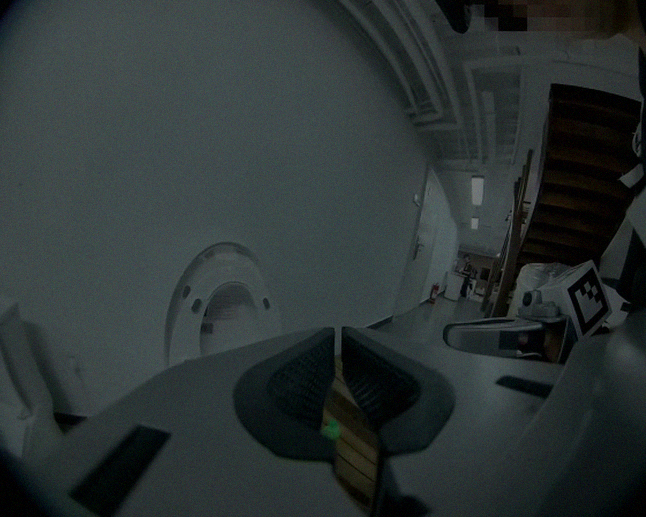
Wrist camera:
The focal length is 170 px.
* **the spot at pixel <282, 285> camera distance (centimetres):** 84.9
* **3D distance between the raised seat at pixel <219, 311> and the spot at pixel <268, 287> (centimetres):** 20.7
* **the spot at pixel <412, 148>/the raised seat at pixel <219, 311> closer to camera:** raised seat at pixel <219, 311>
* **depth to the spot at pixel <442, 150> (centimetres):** 176.6
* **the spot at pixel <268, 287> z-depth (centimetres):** 71.2
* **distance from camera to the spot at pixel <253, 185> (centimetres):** 64.3
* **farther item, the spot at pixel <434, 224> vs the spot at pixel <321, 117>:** spot at pixel <434, 224>
